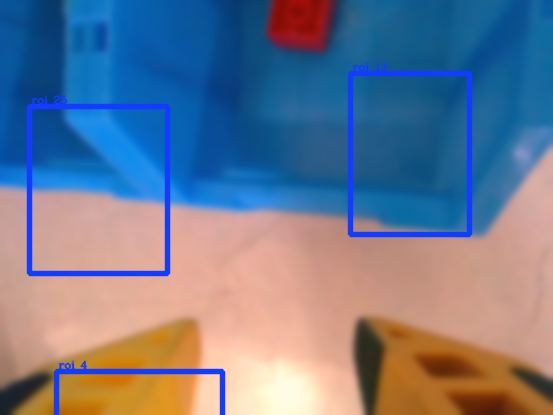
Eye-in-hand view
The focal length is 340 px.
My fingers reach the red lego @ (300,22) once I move 1.3 centimetres right, 8.3 centimetres up and 14.8 centimetres forward.
